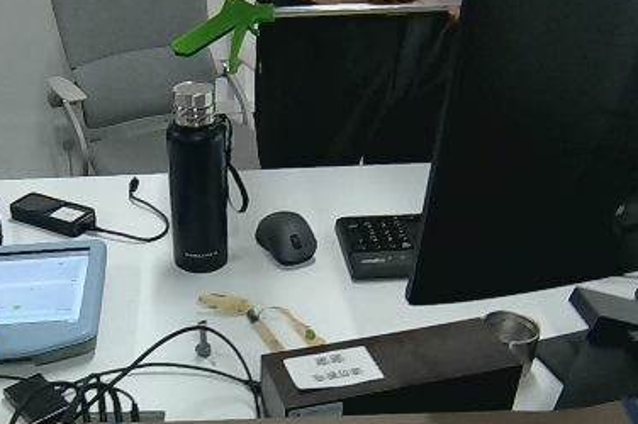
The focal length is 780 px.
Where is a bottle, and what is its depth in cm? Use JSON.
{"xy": [199, 178], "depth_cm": 92.3}
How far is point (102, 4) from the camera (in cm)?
208.0
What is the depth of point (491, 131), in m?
0.582
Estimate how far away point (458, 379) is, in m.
0.705
